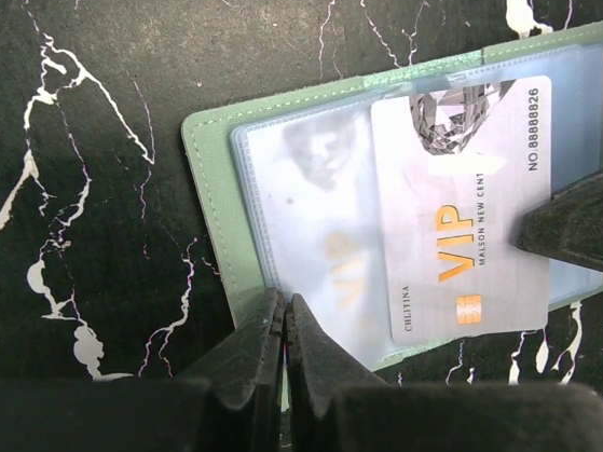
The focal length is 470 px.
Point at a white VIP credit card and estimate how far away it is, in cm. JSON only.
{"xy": [462, 137], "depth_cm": 14.6}
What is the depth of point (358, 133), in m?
0.142
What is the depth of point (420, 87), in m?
0.147
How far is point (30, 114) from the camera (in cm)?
12.4
